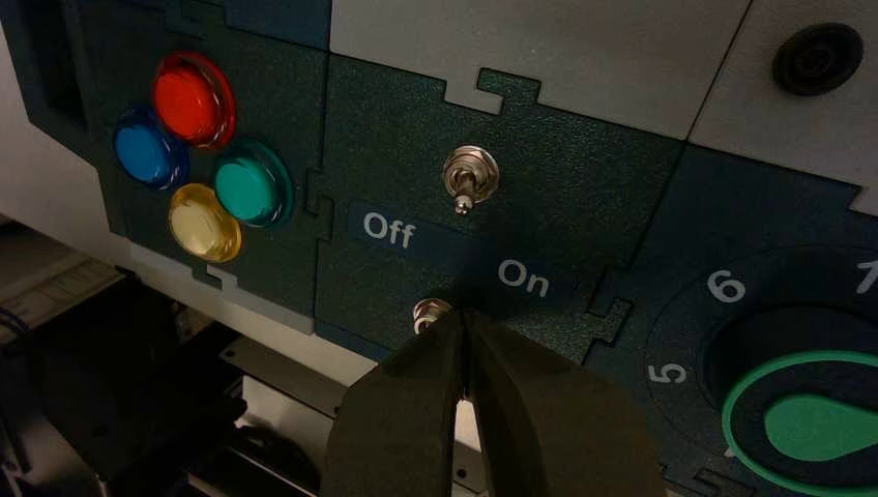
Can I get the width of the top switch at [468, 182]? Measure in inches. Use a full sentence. The true width of the top switch at [468, 182] is 0.6in.
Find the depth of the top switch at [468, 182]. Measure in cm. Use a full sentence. The camera is separated from the top switch at [468, 182] by 12.5cm.
